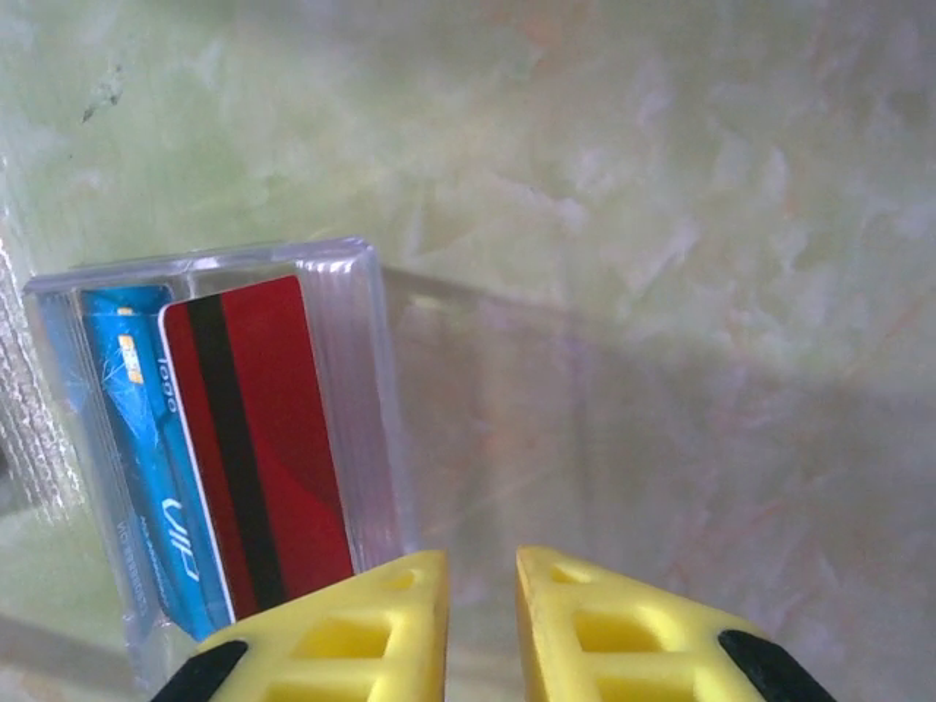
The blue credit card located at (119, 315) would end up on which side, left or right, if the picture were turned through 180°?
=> right
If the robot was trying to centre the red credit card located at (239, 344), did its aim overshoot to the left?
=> no
